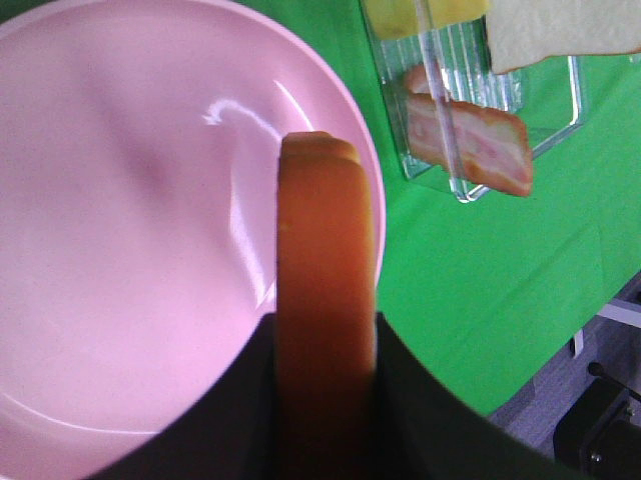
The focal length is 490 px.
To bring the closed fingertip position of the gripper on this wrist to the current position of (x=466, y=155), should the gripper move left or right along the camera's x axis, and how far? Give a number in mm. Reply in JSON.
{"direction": "right", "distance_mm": 78}

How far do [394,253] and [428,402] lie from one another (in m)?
0.243

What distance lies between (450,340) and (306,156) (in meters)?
0.310

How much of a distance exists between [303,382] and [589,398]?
0.506 metres

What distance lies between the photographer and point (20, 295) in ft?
0.623

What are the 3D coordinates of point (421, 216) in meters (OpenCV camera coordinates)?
(0.068, -0.001, 0.329)

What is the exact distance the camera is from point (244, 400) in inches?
3.13

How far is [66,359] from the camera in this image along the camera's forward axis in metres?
0.204

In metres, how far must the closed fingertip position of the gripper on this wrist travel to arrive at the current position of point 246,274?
0.132

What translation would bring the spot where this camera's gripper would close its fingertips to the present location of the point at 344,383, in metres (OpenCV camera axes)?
(0.004, -0.003, -0.036)

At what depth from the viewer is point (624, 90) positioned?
0.465m

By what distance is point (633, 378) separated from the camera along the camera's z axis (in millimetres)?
2224

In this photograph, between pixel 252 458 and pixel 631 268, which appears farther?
pixel 631 268

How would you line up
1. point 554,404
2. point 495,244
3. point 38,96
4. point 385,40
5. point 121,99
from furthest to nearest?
1. point 554,404
2. point 495,244
3. point 385,40
4. point 121,99
5. point 38,96

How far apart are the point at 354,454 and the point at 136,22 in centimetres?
17.2

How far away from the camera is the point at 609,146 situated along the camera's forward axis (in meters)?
0.465

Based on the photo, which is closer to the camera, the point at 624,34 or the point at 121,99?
the point at 121,99

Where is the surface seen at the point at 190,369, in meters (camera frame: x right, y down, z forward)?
(-0.061, 0.073, 0.239)

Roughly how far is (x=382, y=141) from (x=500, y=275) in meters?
0.169

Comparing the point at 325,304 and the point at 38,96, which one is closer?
the point at 325,304

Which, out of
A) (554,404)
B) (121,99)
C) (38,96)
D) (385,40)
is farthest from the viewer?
(554,404)

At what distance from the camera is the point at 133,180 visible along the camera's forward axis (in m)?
0.209

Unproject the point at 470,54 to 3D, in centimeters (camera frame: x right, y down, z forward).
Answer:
(10.1, -10.9, 33.2)

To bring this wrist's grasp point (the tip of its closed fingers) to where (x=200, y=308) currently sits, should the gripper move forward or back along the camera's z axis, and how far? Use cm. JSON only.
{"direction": "forward", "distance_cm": 11.6}

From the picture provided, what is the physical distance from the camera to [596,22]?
0.287 meters

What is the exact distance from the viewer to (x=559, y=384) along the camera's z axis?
181.6 centimetres

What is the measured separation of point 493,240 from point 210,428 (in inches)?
13.52
